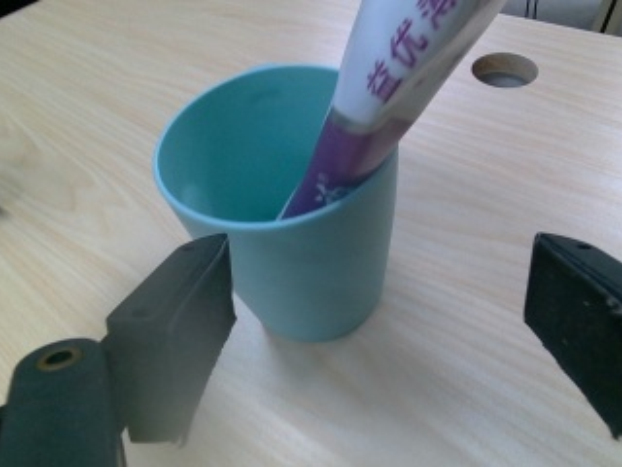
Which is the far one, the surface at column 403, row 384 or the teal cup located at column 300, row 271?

surface at column 403, row 384

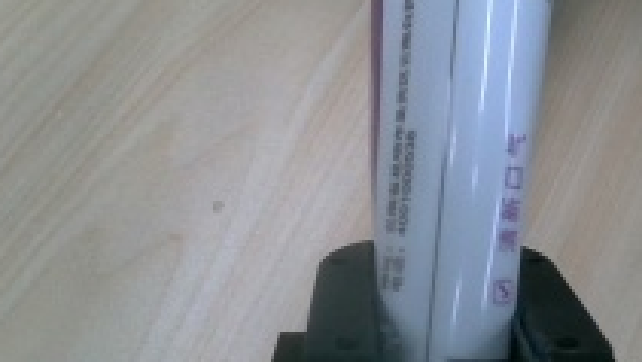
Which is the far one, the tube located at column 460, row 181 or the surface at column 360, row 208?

surface at column 360, row 208

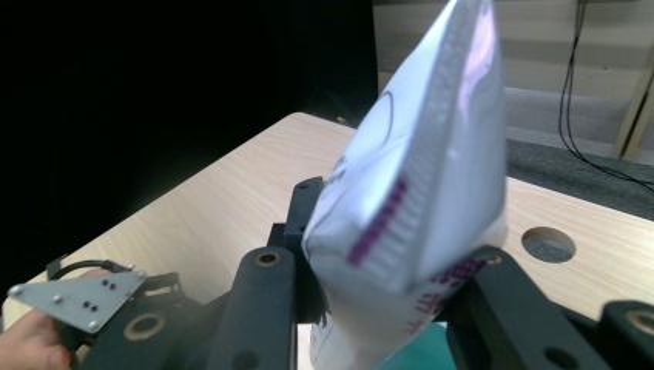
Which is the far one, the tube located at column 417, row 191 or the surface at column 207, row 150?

surface at column 207, row 150

